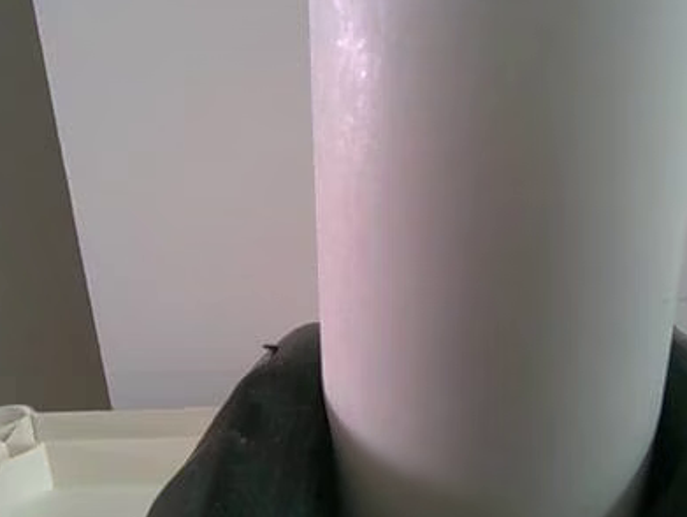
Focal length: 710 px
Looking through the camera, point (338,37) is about 63 mm away.
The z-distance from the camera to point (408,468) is 64 mm.
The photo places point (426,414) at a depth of 61 mm.
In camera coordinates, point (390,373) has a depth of 62 mm.
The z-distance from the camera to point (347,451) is 69 mm.
